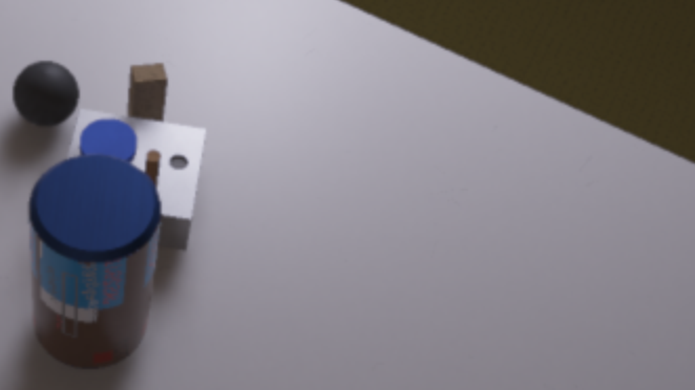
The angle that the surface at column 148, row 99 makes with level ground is 90°.
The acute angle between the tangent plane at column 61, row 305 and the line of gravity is 0°.
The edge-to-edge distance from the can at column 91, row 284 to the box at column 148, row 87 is 4.2 inches.
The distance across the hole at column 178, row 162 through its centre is 0.5 inches.
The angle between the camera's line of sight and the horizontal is 52°.
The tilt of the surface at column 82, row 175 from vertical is 90°.
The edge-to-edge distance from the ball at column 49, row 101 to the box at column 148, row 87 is 1.2 inches.
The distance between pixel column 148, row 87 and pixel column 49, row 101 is 2.5 inches.
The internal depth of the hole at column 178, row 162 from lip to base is 0.2 inches.
